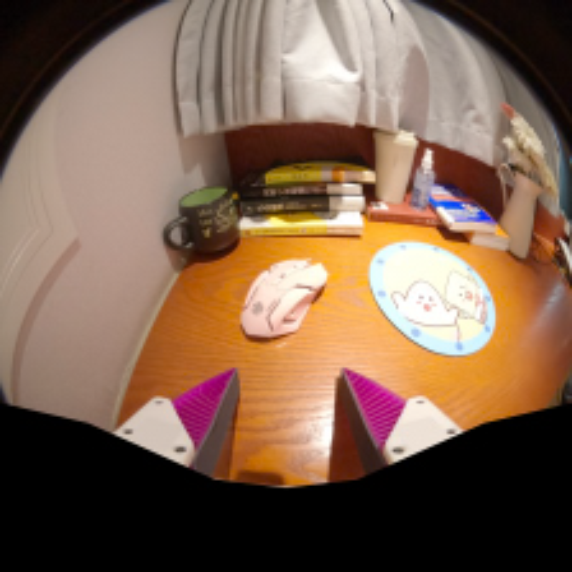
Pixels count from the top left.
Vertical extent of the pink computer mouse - 40 millimeters
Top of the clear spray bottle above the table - 148 millimeters
